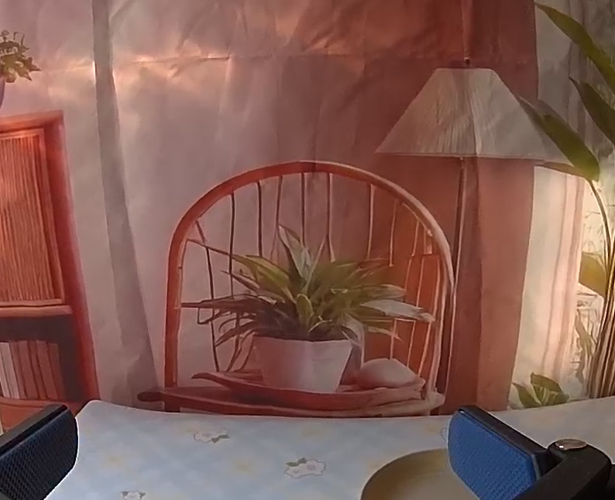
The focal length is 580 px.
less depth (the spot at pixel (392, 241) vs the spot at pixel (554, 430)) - The spot at pixel (554, 430).
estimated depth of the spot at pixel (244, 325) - 0.823 m.
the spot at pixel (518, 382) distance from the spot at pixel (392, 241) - 0.319 m.
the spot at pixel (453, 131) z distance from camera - 0.745 m.
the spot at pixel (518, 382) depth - 0.857 m.
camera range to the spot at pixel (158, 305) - 0.819 m.
